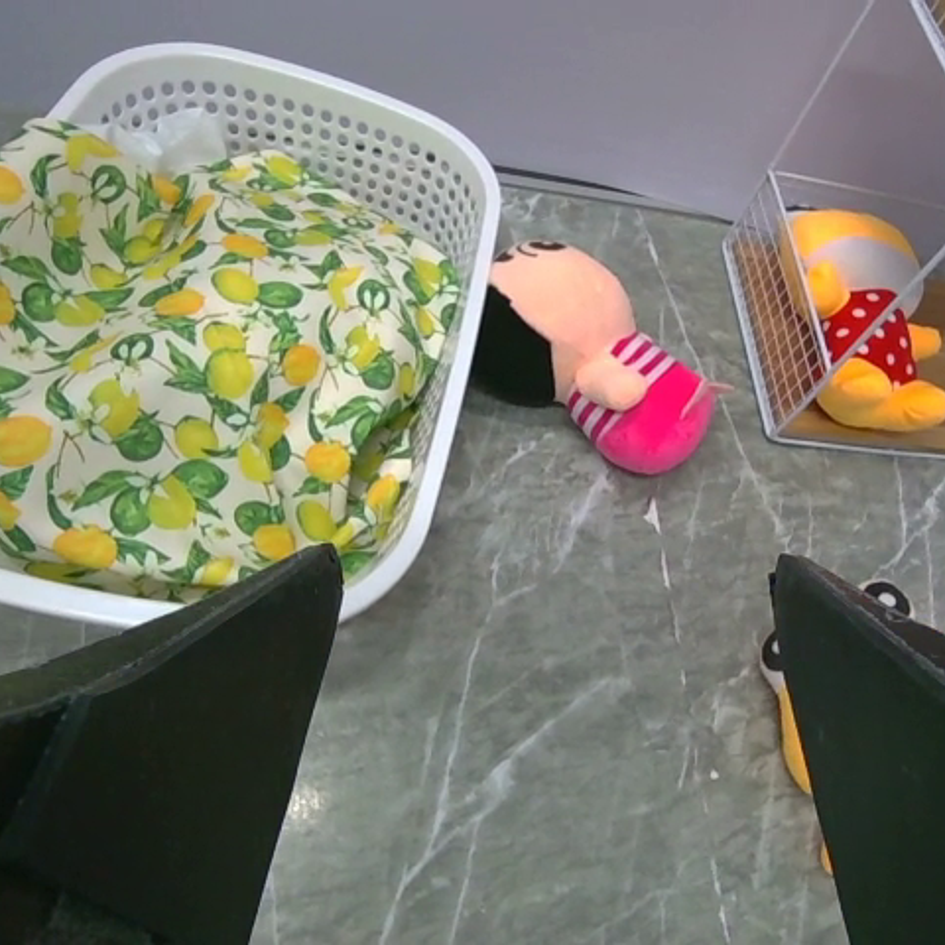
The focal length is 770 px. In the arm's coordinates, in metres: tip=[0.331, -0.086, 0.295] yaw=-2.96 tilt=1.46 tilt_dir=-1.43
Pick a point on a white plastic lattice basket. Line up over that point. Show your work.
White plastic lattice basket: pixel (394, 156)
Where the gripper would land: (396, 807)
Offset right in the picture ≈ -0.063 m
Offset up in the picture ≈ 0.384 m
Picture right, in the arm's axes = (cos(yaw), sin(yaw)) = (cos(-2.96), sin(-2.96)) = (-0.984, -0.181)
Picture up, in the arm's axes = (-sin(yaw), cos(yaw)) = (0.181, -0.984)
Move = offset right × picture right + offset up × picture up = -0.063 × (-0.984, -0.181) + 0.384 × (0.181, -0.984) = (0.131, -0.366) m
New position = tip + move = (0.331, -0.086) + (0.131, -0.366) = (0.462, -0.452) m
Length of the move = √(0.131² + (-0.366)²) = 0.389 m
Lined up before moving (within 0.02 m)? 0.389 ≥ 0.02, so no
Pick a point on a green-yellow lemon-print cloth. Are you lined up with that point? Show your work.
Green-yellow lemon-print cloth: pixel (201, 349)
Where the gripper would land: (396, 807)
Offset right in the picture ≈ -0.125 m
Offset up in the picture ≈ 0.174 m
Picture right, in the arm's axes = (cos(yaw), sin(yaw)) = (cos(-2.96), sin(-2.96)) = (-0.984, -0.181)
Picture up, in the arm's axes = (-sin(yaw), cos(yaw)) = (0.181, -0.984)
Move = offset right × picture right + offset up × picture up = -0.125 × (-0.984, -0.181) + 0.174 × (0.181, -0.984) = (0.154, -0.149) m
New position = tip + move = (0.331, -0.086) + (0.154, -0.149) = (0.485, -0.235) m
Length of the move = √(0.154² + (-0.149)²) = 0.214 m
Lined up (within 0.02 m)? 0.214 ≥ 0.02, so no
